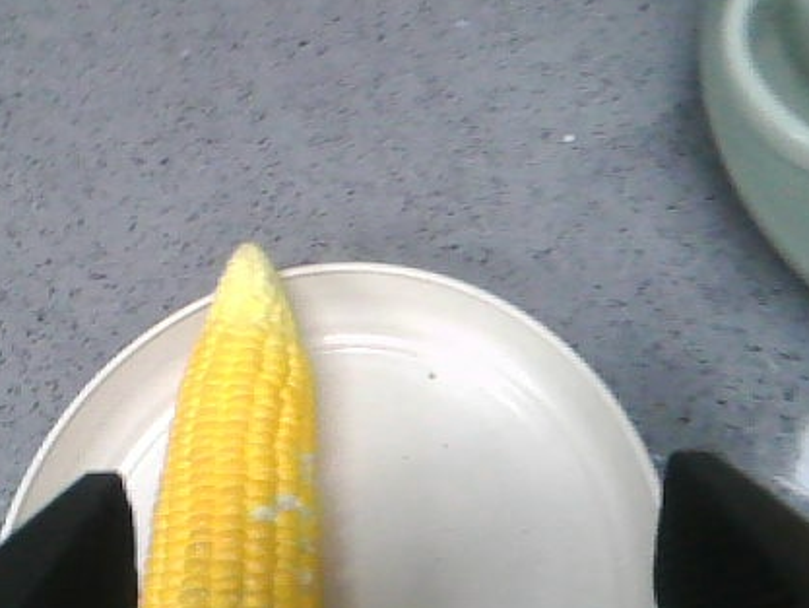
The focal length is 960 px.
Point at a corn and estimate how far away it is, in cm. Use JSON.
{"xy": [229, 595], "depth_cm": 24.3}
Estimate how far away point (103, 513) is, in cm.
10.5
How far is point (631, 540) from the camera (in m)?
0.270
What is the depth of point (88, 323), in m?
0.342
